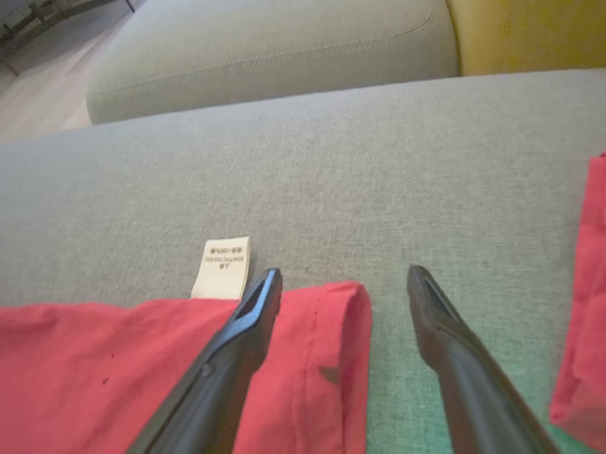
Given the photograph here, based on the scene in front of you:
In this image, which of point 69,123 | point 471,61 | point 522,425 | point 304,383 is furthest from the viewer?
point 69,123

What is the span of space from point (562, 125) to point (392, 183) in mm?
111

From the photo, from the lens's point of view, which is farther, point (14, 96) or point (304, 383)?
point (14, 96)

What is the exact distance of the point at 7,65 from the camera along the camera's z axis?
190.3 centimetres

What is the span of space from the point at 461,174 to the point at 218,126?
193 mm

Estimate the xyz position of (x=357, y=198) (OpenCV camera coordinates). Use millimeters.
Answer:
(30, -15, 170)

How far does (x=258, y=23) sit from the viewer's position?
1.403 ft

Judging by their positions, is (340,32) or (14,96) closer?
(340,32)

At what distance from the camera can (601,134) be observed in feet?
0.52

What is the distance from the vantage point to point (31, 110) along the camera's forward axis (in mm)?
1447

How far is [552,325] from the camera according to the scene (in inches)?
4.17

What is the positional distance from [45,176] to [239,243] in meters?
0.23

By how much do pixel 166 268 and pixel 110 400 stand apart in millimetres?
66

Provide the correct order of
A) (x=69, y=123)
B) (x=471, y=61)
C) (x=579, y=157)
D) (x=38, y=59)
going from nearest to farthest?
(x=579, y=157)
(x=471, y=61)
(x=69, y=123)
(x=38, y=59)

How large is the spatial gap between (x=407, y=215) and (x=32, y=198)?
29.1cm

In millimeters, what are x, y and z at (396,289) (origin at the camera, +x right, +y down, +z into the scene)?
(41, 28, 132)

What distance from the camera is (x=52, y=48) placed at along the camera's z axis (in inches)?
74.99

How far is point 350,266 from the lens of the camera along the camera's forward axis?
0.14m

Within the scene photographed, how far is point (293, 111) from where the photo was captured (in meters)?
0.26

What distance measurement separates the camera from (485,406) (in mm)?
56

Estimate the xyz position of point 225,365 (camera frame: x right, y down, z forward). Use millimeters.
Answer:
(-18, 32, 72)

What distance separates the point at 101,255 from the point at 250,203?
0.09m
